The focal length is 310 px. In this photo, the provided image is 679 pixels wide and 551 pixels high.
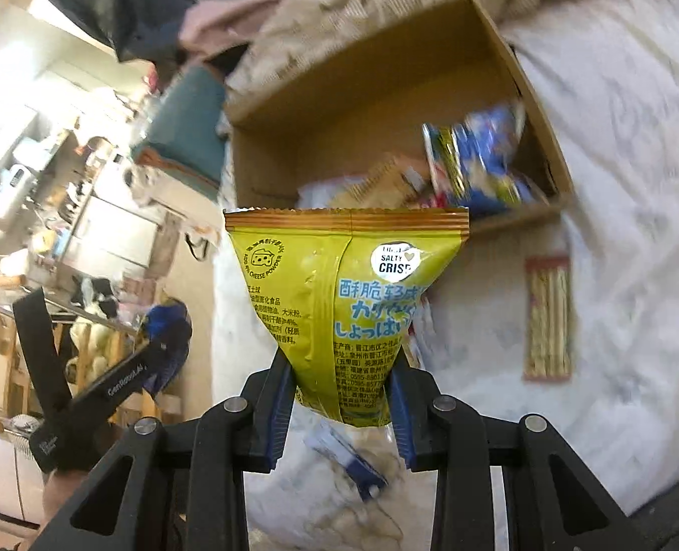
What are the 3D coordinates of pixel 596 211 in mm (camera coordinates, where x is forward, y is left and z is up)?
(169, -194, 47)

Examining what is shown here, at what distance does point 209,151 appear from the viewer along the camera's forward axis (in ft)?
2.080

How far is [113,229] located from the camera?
208.2cm

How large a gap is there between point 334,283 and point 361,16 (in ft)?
1.791

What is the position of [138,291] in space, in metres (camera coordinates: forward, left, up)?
(1.964, 1.514, -0.133)

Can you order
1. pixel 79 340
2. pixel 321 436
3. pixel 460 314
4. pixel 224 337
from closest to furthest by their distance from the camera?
pixel 460 314, pixel 321 436, pixel 224 337, pixel 79 340

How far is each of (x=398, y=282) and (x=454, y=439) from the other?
0.043m

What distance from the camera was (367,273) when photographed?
8.3 centimetres

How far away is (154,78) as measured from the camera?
2.641 ft

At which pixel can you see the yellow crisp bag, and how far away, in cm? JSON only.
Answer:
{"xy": [347, 296], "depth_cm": 8.4}

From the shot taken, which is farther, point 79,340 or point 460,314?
point 79,340

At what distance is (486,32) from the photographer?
0.173 meters

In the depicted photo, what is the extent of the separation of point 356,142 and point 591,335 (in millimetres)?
292

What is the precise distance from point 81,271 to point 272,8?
223.8cm

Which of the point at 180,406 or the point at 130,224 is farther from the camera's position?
the point at 130,224

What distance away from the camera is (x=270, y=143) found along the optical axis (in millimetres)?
334

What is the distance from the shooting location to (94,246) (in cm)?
189.5

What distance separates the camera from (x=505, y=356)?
20.0 cm
